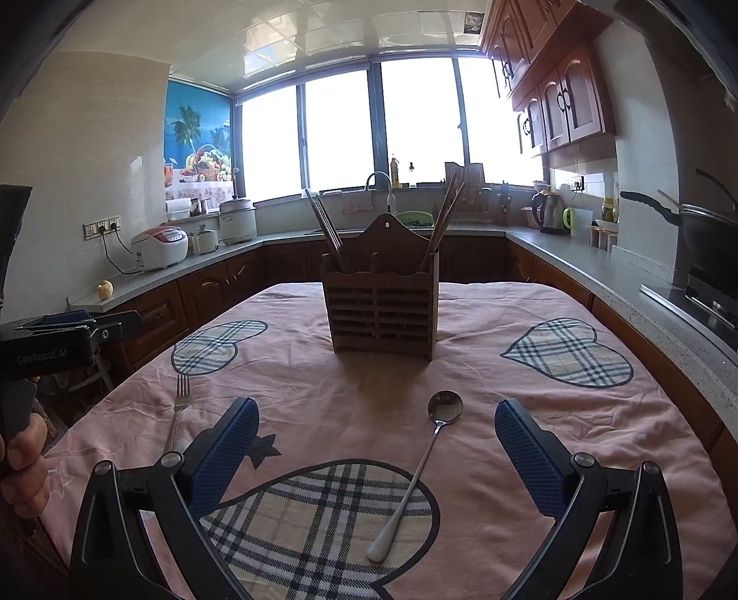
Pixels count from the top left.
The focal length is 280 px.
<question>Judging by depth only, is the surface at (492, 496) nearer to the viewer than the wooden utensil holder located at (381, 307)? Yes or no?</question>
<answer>yes</answer>
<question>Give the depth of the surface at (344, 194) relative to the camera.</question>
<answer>Looks like 1.92 m.</answer>
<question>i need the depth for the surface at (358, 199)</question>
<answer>It's roughly 1.91 m from the lens.</answer>
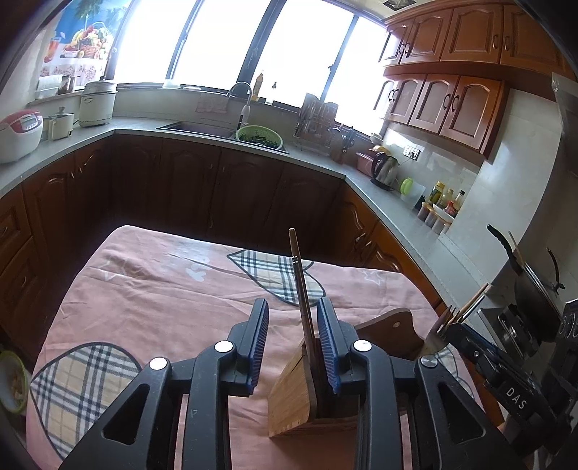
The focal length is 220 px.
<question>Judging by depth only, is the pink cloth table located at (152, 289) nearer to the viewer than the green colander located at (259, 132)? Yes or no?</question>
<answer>yes</answer>
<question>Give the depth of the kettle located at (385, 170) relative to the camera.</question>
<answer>Looks like 1.36 m.</answer>
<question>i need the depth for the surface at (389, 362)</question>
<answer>It's roughly 0.07 m from the lens.</answer>
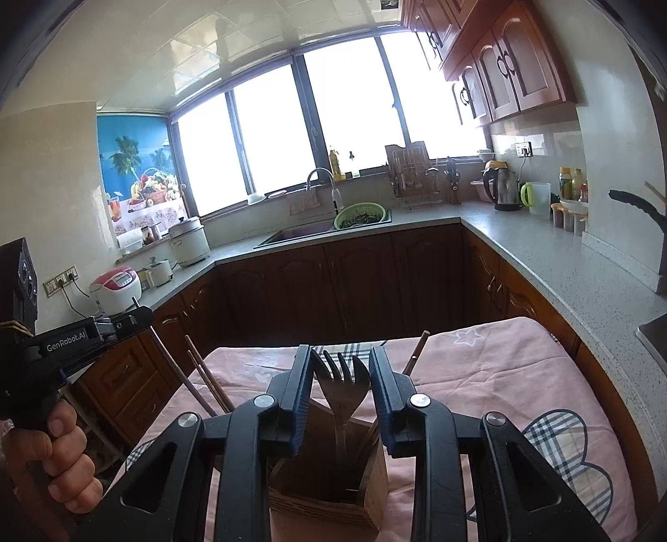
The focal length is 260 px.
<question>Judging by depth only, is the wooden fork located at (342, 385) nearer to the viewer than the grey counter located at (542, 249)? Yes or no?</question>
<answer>yes</answer>
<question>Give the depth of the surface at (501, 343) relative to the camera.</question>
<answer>Looks like 0.39 m.</answer>
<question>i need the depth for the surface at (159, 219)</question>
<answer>It's roughly 1.60 m from the lens.</answer>
